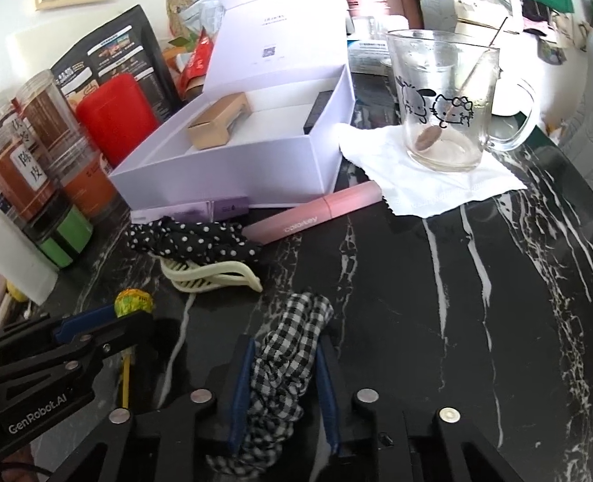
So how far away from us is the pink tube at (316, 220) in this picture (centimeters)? About 18.6 cm from the camera.
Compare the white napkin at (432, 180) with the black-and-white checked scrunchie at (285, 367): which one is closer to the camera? The black-and-white checked scrunchie is nearer.
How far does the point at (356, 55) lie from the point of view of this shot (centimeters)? 41.6 cm.
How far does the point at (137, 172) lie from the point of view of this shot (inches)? About 8.7 in from the camera.
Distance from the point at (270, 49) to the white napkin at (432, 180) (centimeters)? Roughly 30.8 cm in a straight line.
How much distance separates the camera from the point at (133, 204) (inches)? 10.3 in or so.
